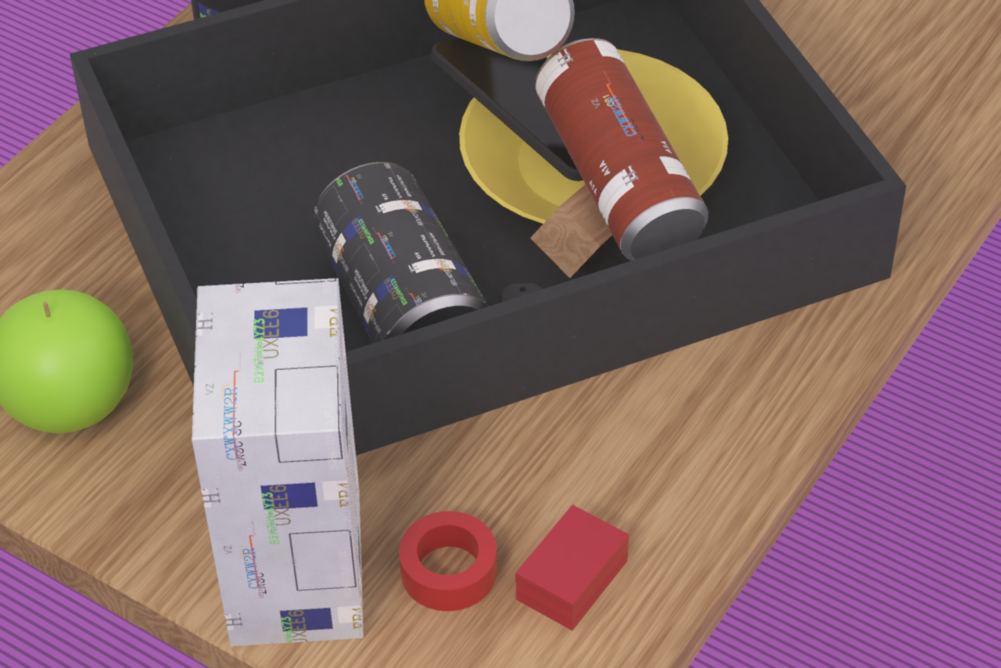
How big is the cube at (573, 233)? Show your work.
Real span ≈ 3.9 cm
Edge pixels: (550, 257), (599, 209)
Span in pixels = sqrt((599 - 550)^2 + (257 - 209)^2) = 69 px
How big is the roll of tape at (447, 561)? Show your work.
Real span ≈ 5.4 cm
Edge pixels: (446, 511), (449, 611)
Span in pixels = sqrt((449 - 446)^2 + (611 - 511)^2) = 100 px
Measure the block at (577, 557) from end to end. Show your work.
Real span ≈ 5.8 cm
Edge pixels: (536, 610), (606, 522)
Span in pixels = sqrt((606 - 536)^2 + (610 - 522)^2) = 112 px
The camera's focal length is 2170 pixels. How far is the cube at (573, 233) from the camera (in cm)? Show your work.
Depth = focal length * real span / span in pixels = 2170 * 3.9 / 69 = 122.7 cm
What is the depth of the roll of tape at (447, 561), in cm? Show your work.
Depth = focal length * real span / span in pixels = 2170 * 5.4 / 100 = 117.2 cm
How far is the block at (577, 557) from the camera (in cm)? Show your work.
Depth = focal length * real span / span in pixels = 2170 * 5.8 / 112 = 112.4 cm
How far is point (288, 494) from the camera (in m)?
1.015
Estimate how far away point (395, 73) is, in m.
1.394
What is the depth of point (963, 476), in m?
2.342
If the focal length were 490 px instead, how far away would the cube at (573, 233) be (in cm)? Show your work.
Depth = focal length * real span / span in pixels = 490 * 3.9 / 69 = 27.7 cm
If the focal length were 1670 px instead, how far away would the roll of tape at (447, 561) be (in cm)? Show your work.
Depth = focal length * real span / span in pixels = 1670 * 5.4 / 100 = 90.2 cm
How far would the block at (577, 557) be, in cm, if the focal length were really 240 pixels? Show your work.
Depth = focal length * real span / span in pixels = 240 * 5.8 / 112 = 12.4 cm
